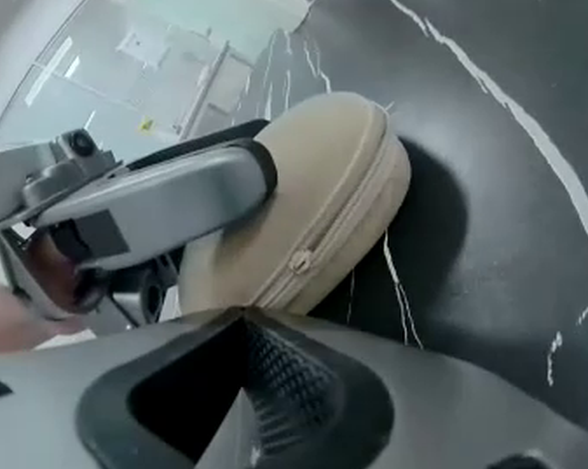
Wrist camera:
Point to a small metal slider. column 302, row 262
